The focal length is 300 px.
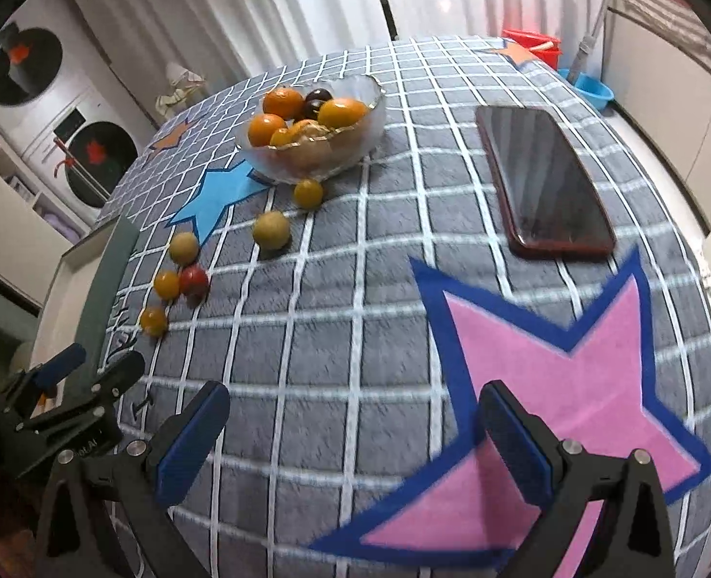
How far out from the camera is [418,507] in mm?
102

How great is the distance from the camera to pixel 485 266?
15.0 centimetres

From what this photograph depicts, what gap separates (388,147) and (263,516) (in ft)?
0.863

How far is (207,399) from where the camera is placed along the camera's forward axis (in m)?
0.088

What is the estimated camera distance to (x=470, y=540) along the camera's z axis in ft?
0.288

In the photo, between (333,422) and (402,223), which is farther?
(402,223)

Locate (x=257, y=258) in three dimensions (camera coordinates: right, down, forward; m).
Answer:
(-0.067, -0.021, 0.197)

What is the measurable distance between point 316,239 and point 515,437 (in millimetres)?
158

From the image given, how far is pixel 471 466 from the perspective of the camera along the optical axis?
10.6 cm

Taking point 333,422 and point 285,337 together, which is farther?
point 285,337

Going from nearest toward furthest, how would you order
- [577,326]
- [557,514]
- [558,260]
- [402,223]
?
[557,514] → [577,326] → [558,260] → [402,223]

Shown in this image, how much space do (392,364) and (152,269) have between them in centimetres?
23.4

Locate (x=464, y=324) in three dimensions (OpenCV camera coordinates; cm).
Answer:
(5.3, 1.7, 13.8)

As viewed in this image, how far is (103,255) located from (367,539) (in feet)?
1.070

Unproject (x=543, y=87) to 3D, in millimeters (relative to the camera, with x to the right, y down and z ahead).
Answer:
(211, -229, 228)

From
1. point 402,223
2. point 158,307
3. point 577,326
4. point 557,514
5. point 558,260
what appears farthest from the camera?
point 158,307

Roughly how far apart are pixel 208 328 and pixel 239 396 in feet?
0.180

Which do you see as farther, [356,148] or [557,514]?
[356,148]

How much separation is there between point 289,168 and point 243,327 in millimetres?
113

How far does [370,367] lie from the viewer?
14.1 centimetres

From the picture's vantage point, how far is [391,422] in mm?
125

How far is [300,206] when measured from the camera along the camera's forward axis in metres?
0.203

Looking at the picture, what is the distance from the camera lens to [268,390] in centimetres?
14.8
